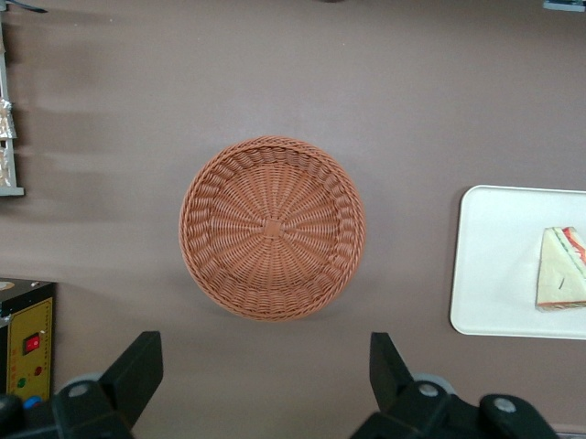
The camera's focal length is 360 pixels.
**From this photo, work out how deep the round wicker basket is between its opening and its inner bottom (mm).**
46mm

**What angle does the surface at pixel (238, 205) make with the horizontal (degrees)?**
3 degrees

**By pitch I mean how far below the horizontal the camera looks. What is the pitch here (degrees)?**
86 degrees

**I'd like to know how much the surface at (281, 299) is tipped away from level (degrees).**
45 degrees

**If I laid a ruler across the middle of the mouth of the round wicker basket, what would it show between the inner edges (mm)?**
275mm

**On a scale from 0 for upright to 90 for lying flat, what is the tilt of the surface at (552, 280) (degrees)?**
87 degrees

